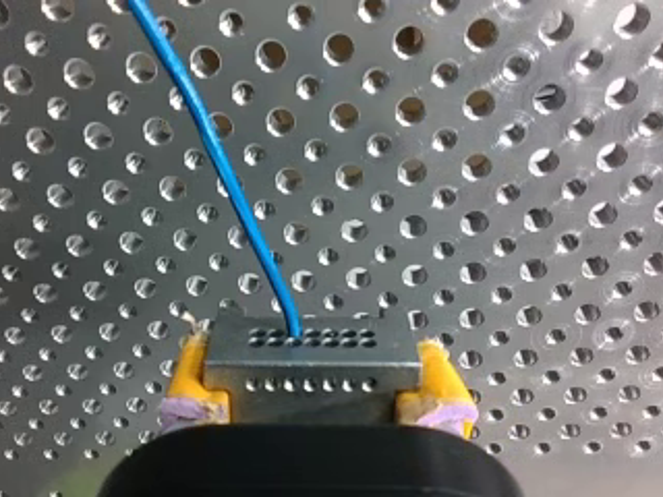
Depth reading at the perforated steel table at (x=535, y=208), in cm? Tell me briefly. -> Close to 20.9cm.
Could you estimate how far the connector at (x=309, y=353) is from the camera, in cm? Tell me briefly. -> I'd say 11.6cm.
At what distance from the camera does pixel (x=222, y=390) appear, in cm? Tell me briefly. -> Somewhere near 11.5cm.
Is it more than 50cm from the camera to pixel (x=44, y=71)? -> No
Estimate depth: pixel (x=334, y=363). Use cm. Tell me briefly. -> 11.4cm from the camera.
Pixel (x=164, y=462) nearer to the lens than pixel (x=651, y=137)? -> Yes
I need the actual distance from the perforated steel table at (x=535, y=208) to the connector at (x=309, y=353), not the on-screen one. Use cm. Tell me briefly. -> About 12.1cm, straight-line.
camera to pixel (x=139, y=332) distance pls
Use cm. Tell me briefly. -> Depth: 24.1cm.
